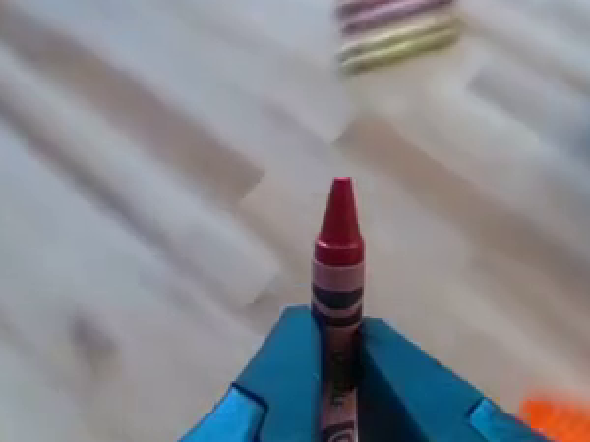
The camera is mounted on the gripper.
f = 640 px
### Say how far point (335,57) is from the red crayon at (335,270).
38.2 cm

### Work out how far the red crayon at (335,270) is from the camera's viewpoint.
Close to 9.6 cm.

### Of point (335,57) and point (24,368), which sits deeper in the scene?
Point (335,57) is deeper.

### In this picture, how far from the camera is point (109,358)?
Depth: 36.9 cm.

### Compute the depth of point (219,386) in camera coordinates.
Point (219,386) sits about 36.1 cm away.

